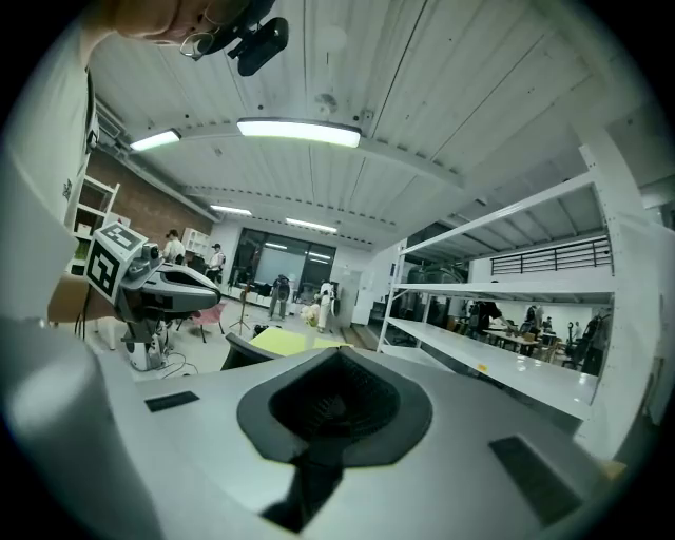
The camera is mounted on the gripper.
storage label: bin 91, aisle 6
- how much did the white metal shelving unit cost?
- i can't tell what the shelving cost from a photo.
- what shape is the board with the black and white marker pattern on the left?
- roughly square
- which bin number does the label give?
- bin 91
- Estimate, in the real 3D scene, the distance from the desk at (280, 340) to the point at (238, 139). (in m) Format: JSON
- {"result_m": 2.60}
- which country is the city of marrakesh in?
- marrakesh is in morocco.
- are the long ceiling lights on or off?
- the ceiling lights are on.
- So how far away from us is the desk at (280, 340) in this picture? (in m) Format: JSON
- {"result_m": 1.17}
